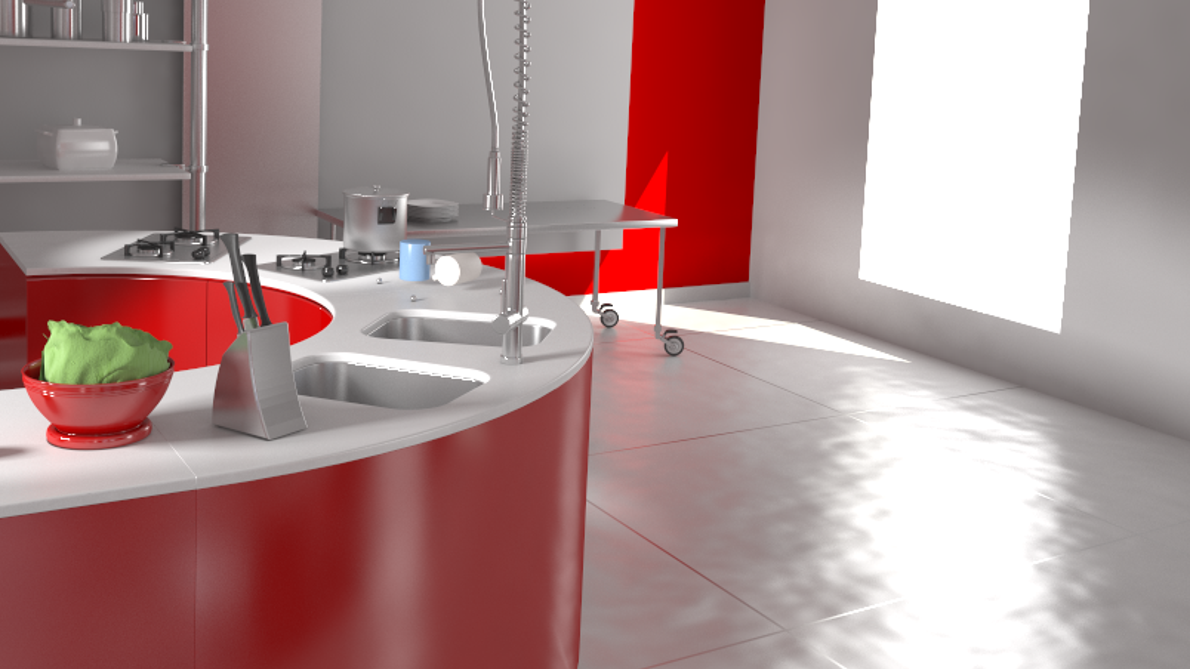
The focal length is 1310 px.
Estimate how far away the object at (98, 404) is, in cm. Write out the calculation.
Edges: (22, 379), (171, 379)
Real span ≈ 24.6 cm
Span in pixels = 171 - 22 = 149 px
Depth = focal length × real span / span in pixels = 1310 × 24.6 / 149 = 216.3 cm
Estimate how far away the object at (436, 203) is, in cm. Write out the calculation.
Edges: (408, 201), (458, 205)
Real span ≈ 22.8 cm
Span in pixels = √((458 - 408)² + (205 - 201)²) = 50 px
Depth = focal length × real span / span in pixels = 1310 × 22.8 / 50 = 597.4 cm
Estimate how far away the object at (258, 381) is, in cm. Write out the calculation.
Edges: (269, 323), (268, 440)
Real span ≈ 19.8 cm
Span in pixels = √((269 - 268)² + (440 - 323)²) = 117 px
Depth = focal length × real span / span in pixels = 1310 × 19.8 / 117 = 221.7 cm
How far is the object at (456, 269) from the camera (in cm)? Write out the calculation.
Edges: (432, 272), (481, 267)
Real span ≈ 13.0 cm
Span in pixels = √((481 - 432)² + (272 - 267)²) = 49 px
Depth = focal length × real span / span in pixels = 1310 × 13.0 / 49 = 347.6 cm
